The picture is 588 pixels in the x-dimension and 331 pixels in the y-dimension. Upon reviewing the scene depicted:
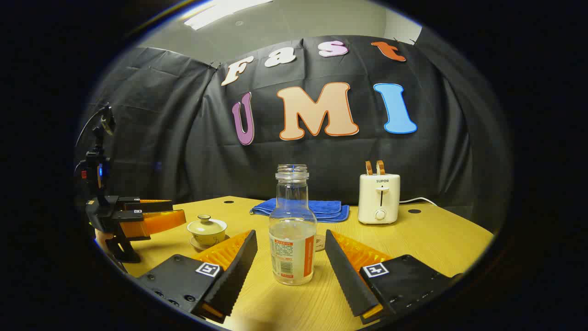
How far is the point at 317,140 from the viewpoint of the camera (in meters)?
0.640

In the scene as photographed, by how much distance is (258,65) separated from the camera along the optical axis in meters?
0.762

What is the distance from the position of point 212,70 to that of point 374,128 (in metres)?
1.414

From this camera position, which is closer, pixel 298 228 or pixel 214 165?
pixel 298 228

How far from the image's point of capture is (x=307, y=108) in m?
0.644

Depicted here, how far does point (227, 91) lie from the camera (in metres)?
0.855

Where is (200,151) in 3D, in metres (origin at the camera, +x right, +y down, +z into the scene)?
(-0.616, -0.134, 0.806)

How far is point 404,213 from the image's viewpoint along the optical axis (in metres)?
0.399

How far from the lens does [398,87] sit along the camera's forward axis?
0.469 metres

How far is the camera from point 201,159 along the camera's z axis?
81.3 cm

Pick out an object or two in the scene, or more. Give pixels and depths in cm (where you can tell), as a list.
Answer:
- water bottle [292,227]
- teacup [207,231]: 23.4 cm

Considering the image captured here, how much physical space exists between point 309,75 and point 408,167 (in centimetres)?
70.8

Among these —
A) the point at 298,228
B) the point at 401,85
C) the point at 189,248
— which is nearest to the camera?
the point at 298,228

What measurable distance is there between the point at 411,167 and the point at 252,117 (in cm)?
86.3

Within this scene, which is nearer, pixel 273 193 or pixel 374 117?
pixel 374 117

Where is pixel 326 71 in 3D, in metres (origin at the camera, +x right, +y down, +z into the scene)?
(0.170, -0.589, 0.593)

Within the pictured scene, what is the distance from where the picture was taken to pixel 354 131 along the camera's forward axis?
0.574m

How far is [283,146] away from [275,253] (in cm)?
61.2
